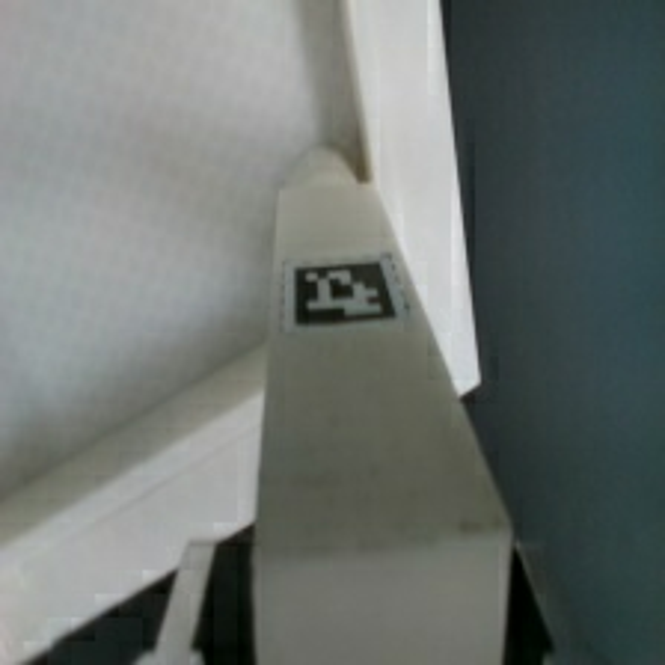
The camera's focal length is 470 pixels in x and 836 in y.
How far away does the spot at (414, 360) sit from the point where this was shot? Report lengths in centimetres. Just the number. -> 8.6
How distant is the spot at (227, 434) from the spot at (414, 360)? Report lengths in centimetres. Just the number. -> 10.1
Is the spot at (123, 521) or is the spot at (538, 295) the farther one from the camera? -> spot at (538, 295)
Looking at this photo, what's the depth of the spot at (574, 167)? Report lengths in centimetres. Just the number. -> 19.3
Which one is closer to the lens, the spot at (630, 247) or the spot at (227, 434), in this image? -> spot at (227, 434)
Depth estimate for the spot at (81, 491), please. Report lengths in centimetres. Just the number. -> 17.3
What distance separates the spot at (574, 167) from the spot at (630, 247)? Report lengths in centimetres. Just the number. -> 3.6
